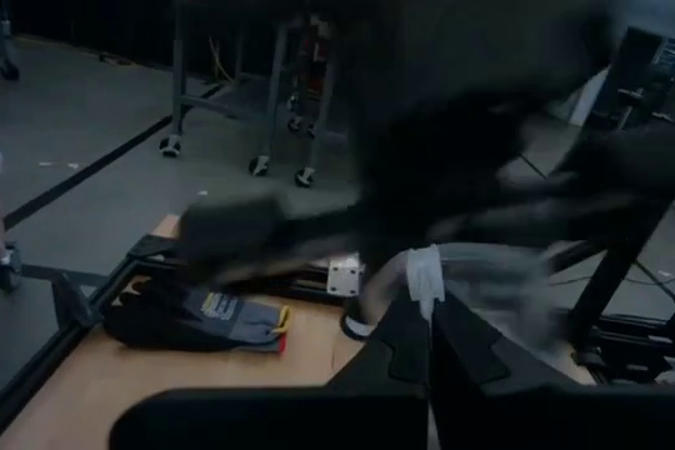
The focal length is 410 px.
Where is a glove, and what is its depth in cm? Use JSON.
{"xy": [169, 318], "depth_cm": 51.1}
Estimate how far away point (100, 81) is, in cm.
361.4
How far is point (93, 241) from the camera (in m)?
1.770
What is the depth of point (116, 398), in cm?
42.4
